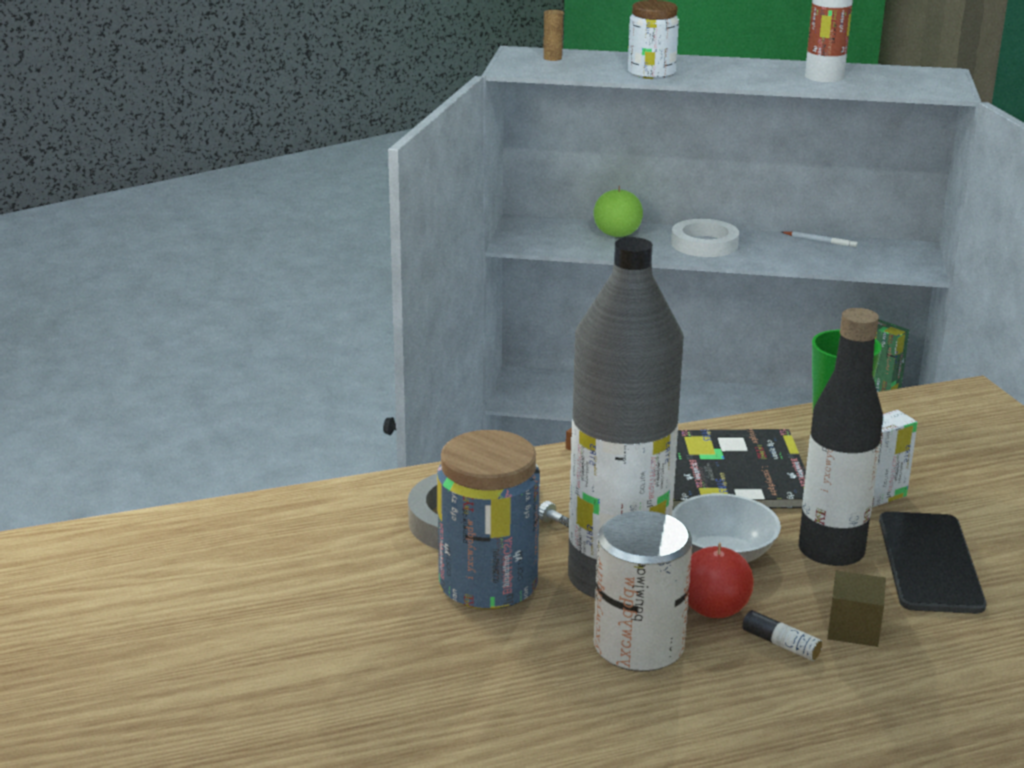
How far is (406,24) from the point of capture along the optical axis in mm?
4859

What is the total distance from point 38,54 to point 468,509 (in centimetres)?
334.5

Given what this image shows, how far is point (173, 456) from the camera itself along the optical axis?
10.214 ft

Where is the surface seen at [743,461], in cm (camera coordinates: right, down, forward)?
(22.7, 7.6, 151.2)

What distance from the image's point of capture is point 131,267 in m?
3.977

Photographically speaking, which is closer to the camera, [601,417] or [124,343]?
[601,417]

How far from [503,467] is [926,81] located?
141.2 centimetres

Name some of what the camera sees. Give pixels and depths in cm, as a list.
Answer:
- bowl (729, 523): 141.3 cm
- bolt (551, 514): 142.0 cm

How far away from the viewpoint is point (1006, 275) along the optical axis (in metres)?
2.268

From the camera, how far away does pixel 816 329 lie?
2.691m

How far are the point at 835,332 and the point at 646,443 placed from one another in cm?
40.5

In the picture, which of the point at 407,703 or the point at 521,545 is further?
the point at 521,545

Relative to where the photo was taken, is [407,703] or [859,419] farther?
[859,419]

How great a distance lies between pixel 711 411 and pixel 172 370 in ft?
4.460

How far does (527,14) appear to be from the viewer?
512.6 cm

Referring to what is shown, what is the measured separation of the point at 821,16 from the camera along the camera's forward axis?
2.341 m

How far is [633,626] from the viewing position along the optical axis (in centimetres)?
121.0

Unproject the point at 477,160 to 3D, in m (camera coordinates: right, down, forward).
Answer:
(-0.054, -0.351, 2.423)
